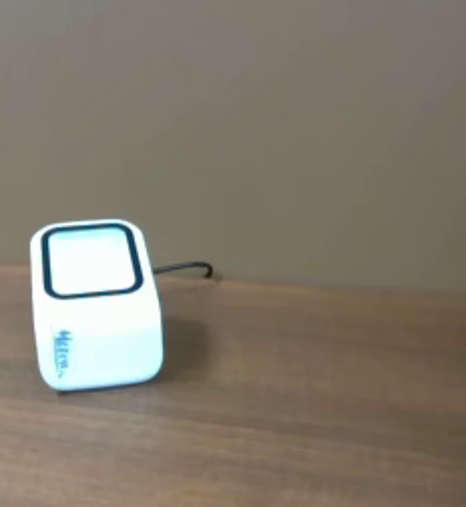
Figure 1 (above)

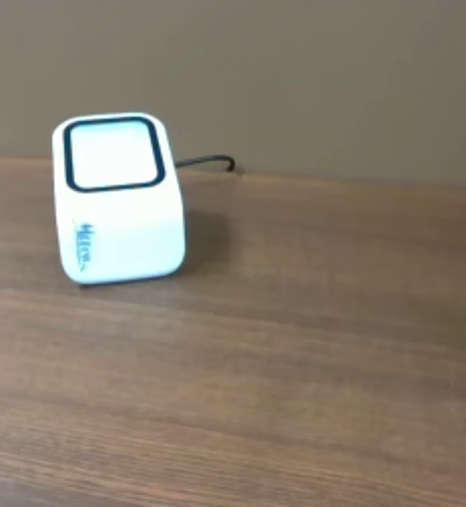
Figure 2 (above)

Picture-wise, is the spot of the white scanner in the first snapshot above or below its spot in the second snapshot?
below
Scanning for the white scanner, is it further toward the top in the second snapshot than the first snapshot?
yes
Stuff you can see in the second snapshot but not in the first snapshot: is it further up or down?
down
